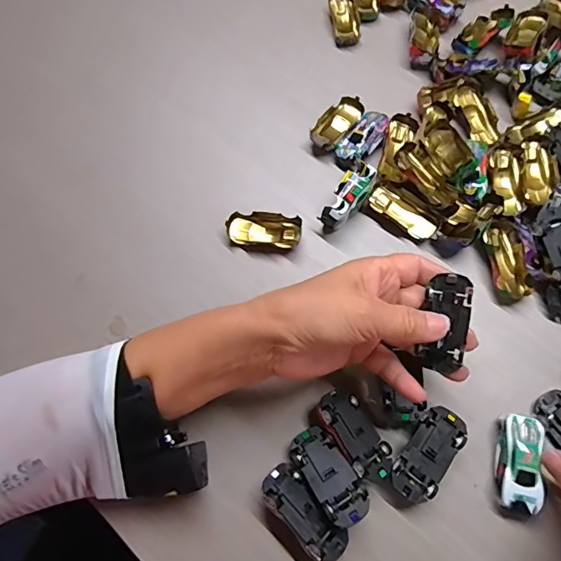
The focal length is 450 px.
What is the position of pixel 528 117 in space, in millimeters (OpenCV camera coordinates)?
(230, -151, 416)

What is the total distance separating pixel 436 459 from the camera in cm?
30.4

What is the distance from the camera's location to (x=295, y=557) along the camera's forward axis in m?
0.30

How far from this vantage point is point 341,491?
29.5 centimetres

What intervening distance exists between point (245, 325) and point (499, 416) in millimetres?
199

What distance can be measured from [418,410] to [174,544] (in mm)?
197

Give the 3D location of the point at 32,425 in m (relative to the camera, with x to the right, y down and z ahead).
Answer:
(-0.150, 0.087, 0.270)

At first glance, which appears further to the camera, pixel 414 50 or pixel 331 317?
pixel 414 50

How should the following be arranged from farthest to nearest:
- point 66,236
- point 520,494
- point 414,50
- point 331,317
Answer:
point 66,236 > point 414,50 > point 520,494 > point 331,317

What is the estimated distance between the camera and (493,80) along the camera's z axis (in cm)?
44.2

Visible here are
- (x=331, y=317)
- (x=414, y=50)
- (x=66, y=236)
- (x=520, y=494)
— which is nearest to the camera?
(x=331, y=317)

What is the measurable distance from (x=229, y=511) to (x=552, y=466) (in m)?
0.22

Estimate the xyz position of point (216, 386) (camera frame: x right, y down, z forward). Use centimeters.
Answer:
(-4.2, 6.9, 29.2)

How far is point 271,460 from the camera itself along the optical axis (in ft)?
1.05

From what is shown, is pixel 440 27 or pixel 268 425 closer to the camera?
pixel 268 425

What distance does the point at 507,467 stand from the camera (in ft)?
0.99

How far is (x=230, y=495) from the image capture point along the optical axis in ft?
1.04

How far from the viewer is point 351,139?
0.41 meters

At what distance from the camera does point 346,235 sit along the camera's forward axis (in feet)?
1.29

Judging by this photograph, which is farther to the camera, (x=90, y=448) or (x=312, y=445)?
(x=312, y=445)

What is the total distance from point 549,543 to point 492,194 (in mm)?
262

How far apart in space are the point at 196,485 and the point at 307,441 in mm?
80

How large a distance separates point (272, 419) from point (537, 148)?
0.34 metres
